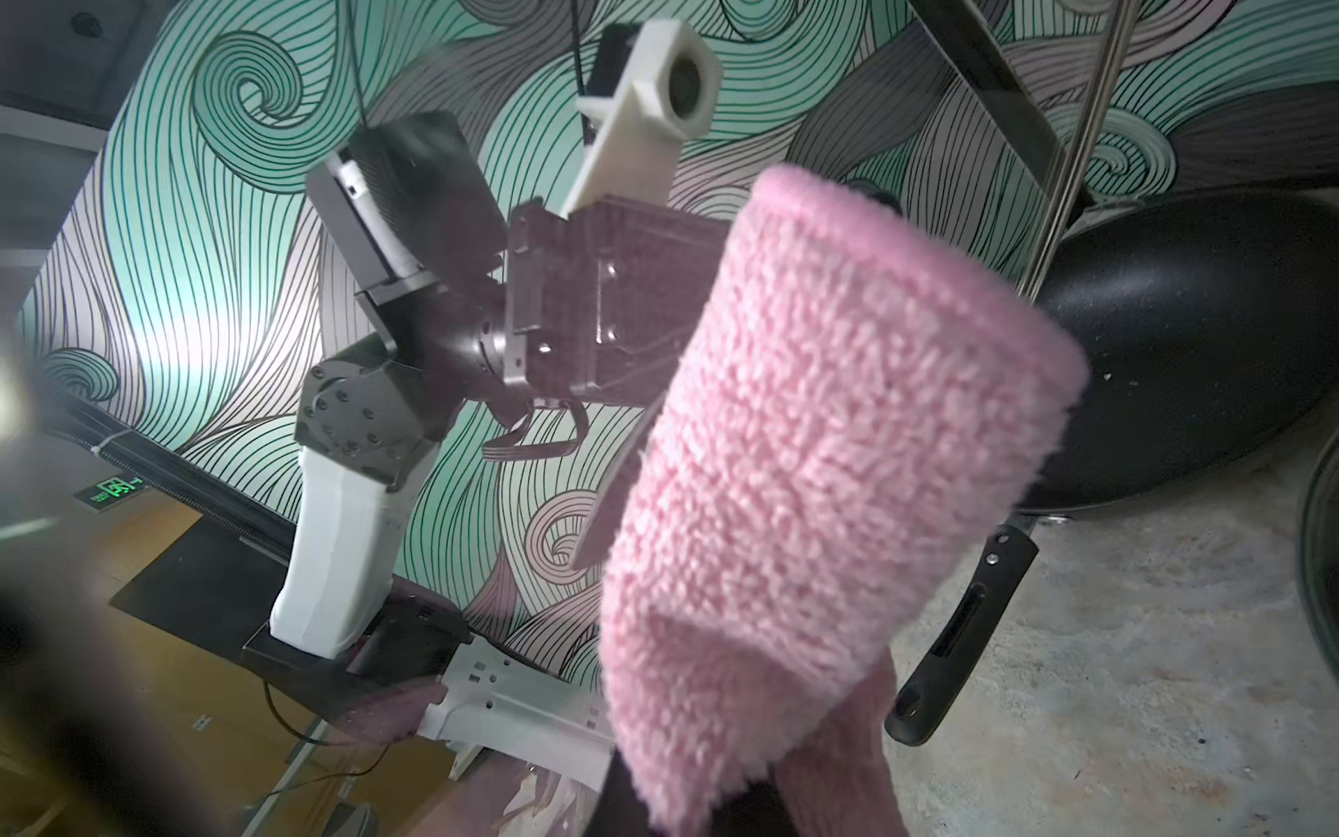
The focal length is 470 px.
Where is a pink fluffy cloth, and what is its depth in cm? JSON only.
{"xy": [876, 390], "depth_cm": 5.3}
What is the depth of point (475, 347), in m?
0.23
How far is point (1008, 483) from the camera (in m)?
0.06
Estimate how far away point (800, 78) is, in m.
0.58
